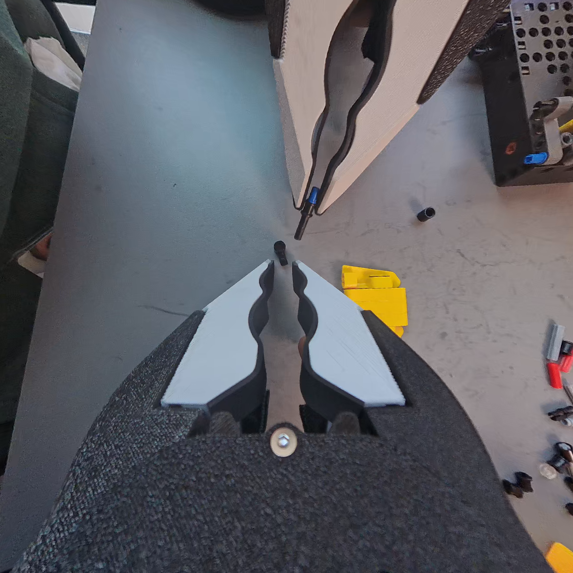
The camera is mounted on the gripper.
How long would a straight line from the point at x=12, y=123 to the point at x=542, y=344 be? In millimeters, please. 327
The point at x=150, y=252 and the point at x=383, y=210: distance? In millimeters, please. 154
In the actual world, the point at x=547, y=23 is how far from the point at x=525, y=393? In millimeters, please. 231
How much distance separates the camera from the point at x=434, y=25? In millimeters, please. 87
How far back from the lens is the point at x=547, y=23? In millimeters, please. 147
